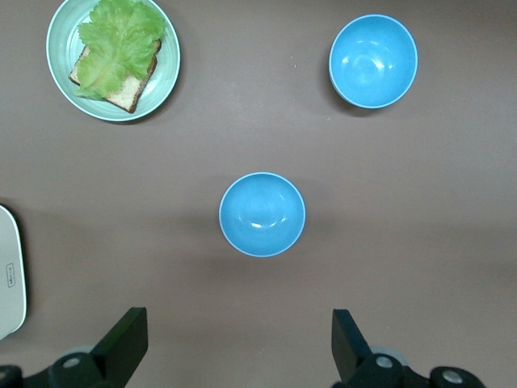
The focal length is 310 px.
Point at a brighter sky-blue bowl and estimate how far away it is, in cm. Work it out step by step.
Position in the image: (373, 61)
Endpoints: (328, 61), (418, 61)
Size in the image = 418 - 328 = 90 px
Actual size: about 13.4 cm
Distance from the camera = focal length * actual size / size in the image = 310 * 13.4 / 90 = 46.2 cm
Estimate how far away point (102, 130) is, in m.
0.509
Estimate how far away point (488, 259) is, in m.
0.566
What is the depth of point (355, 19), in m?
0.459
